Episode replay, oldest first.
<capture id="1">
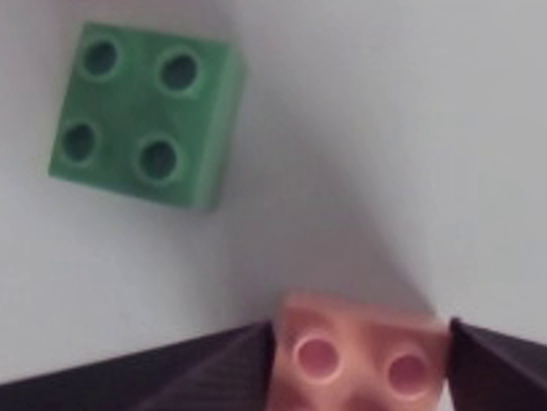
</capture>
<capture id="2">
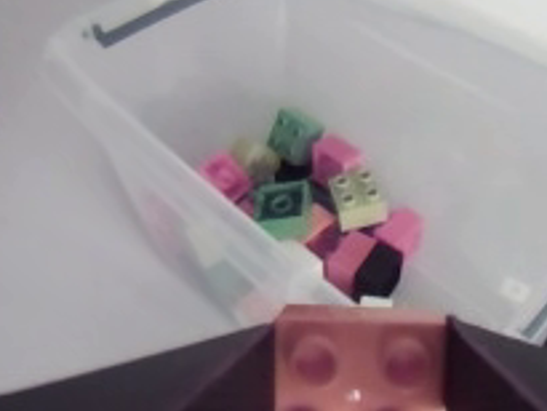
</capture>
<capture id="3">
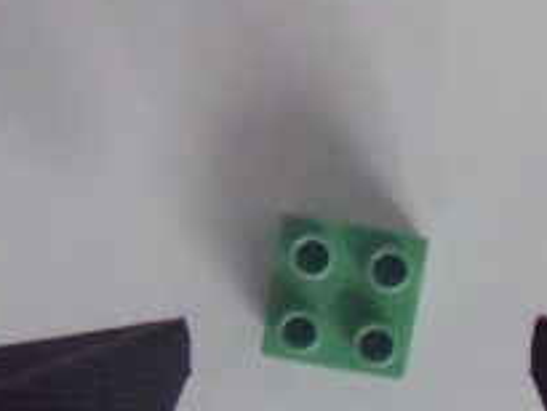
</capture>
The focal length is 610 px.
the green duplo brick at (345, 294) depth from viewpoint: 124 mm.
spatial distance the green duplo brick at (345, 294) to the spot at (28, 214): 90 mm.
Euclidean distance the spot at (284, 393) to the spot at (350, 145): 63 mm.
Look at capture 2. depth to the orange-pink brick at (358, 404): 101 mm.
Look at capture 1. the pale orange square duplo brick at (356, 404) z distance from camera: 126 mm.
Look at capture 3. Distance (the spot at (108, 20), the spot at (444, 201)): 100 mm.
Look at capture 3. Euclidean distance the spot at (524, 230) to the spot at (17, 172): 134 mm.
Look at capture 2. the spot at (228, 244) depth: 222 mm.
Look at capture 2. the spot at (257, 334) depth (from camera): 93 mm.
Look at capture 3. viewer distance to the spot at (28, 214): 157 mm.
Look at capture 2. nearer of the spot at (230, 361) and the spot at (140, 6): The spot at (230, 361).
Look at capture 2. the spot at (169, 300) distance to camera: 407 mm.
